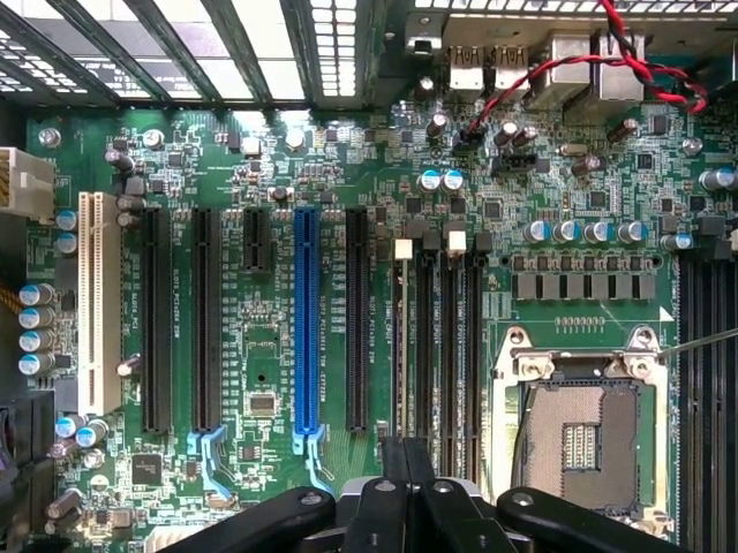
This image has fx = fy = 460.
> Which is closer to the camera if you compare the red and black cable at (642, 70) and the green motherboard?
red and black cable
